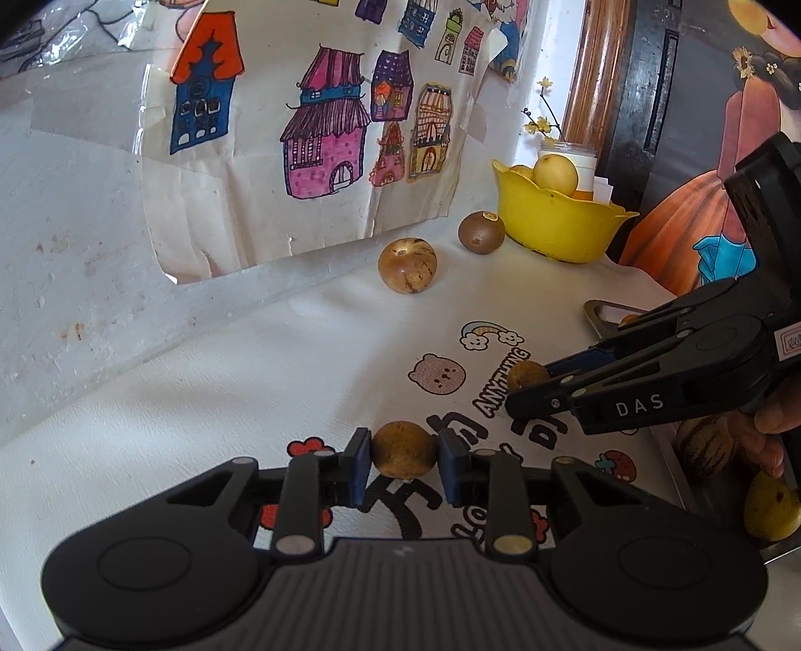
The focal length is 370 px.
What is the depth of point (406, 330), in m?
0.265
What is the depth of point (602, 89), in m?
0.423
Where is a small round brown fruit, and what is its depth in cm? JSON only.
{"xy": [403, 449], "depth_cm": 14.1}
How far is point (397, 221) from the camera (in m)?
0.343
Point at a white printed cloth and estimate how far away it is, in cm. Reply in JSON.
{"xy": [251, 391], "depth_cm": 18.7}
